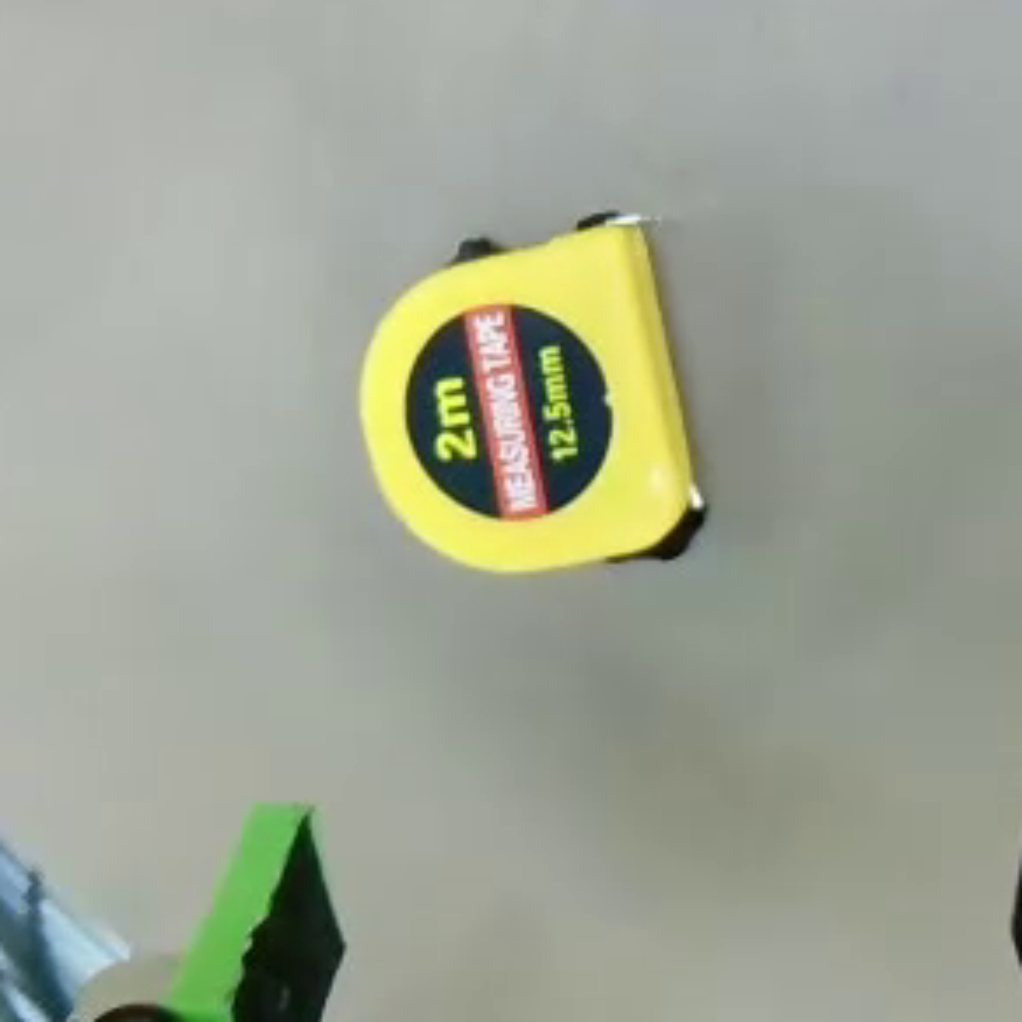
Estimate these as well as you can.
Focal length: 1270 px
> The tape measure located at 516,390 width?
about 5.8 centimetres
